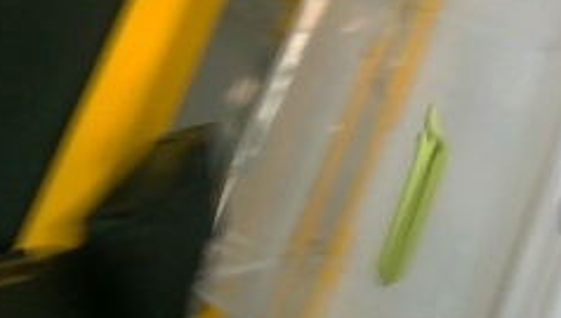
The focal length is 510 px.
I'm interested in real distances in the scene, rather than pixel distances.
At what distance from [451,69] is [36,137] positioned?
1.053 ft

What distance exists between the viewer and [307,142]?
0.229 meters

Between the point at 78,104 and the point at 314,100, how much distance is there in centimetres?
12.4

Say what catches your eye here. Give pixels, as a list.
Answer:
- slim green strip (416, 201)
- clear plastic drawer (441, 151)

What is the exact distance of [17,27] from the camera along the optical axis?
0.121 metres

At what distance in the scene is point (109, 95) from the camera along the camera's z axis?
0.113m

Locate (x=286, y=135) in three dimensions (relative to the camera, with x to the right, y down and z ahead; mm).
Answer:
(3, -10, 212)

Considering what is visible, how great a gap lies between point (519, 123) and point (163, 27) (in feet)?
1.039

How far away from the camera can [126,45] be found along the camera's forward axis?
0.114 meters

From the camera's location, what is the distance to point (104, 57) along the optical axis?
114 mm

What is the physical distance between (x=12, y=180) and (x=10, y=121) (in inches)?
0.51

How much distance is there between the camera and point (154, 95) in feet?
0.359

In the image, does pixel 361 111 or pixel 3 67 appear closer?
pixel 3 67

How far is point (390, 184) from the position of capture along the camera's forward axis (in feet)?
1.313

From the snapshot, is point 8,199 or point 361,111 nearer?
point 8,199

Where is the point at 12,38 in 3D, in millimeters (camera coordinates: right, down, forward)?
(-58, -27, 121)

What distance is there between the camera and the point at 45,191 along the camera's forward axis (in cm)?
11.3
